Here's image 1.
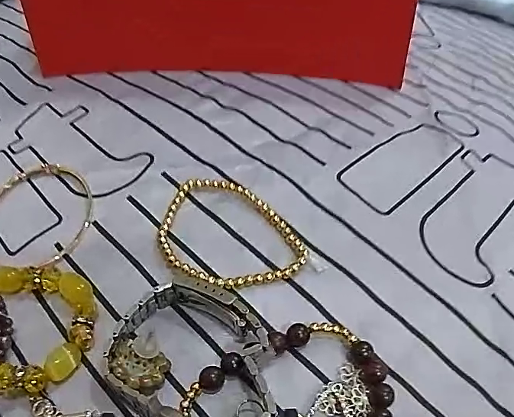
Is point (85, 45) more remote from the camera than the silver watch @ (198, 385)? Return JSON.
{"answer": true}
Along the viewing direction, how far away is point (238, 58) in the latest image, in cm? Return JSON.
{"answer_cm": 27}
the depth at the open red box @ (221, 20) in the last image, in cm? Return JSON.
{"answer_cm": 25}
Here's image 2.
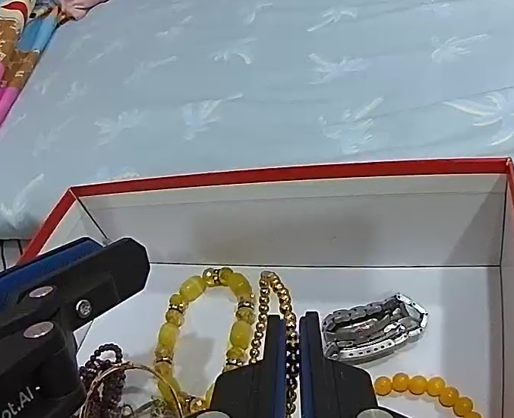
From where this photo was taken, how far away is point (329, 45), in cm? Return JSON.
{"answer_cm": 34}
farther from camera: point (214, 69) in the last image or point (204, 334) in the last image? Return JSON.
{"answer": "point (214, 69) in the last image"}
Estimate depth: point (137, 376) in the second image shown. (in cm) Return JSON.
{"answer_cm": 22}
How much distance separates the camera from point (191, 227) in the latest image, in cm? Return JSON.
{"answer_cm": 25}
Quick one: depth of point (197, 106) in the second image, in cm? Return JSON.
{"answer_cm": 33}
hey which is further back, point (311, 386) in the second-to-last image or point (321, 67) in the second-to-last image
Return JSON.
{"answer": "point (321, 67) in the second-to-last image"}
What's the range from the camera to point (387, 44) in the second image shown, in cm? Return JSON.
{"answer_cm": 32}
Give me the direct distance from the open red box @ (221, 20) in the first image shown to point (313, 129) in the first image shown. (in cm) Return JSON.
{"answer_cm": 8}
